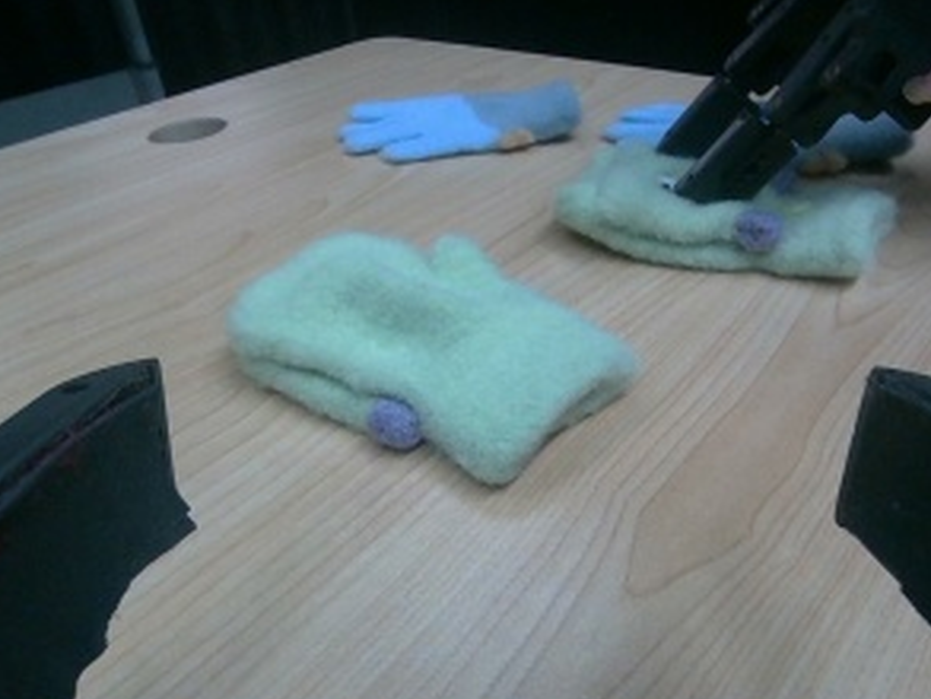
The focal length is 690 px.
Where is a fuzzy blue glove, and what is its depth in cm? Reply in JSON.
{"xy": [459, 122], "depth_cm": 37.8}
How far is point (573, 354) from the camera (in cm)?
18.8
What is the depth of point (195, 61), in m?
1.571
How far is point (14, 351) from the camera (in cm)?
24.4
